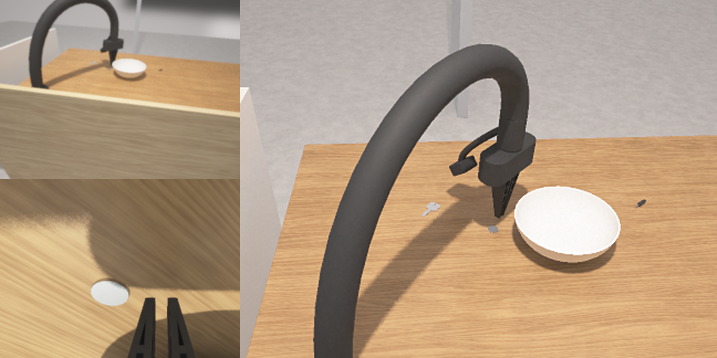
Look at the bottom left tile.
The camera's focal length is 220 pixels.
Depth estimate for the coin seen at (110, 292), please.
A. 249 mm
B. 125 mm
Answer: B.
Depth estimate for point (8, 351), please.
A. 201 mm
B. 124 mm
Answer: A.
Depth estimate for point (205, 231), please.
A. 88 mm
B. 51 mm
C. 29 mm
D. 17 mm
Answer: A.
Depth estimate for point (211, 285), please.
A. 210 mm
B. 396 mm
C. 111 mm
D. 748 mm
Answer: C.
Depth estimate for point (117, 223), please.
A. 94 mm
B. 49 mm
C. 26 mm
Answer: A.
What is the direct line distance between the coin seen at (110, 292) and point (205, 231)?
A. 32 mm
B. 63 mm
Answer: B.
